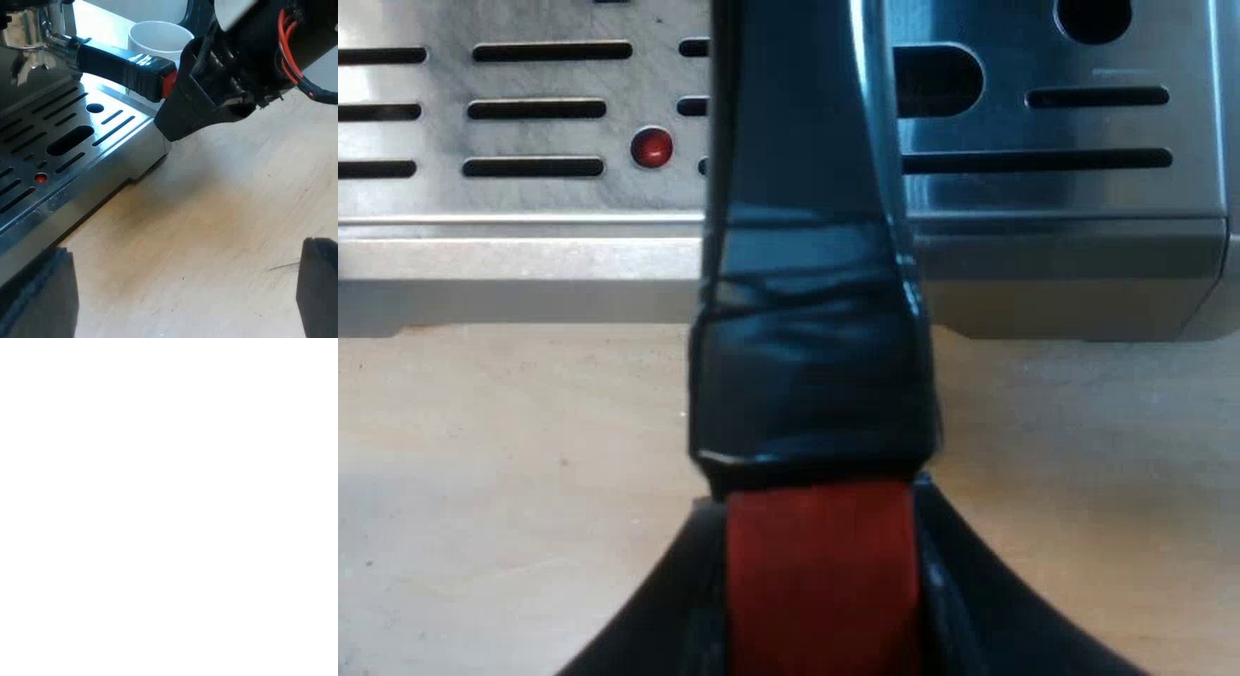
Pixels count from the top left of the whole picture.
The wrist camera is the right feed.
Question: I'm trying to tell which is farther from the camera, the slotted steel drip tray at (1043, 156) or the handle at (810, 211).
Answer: The slotted steel drip tray

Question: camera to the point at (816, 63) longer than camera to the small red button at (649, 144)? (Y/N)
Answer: N

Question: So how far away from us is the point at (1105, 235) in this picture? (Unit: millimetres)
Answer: 208 mm

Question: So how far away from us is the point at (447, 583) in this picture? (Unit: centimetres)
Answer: 26.3 cm

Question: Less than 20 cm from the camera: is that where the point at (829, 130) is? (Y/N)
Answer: Y

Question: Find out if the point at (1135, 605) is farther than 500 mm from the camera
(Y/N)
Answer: N

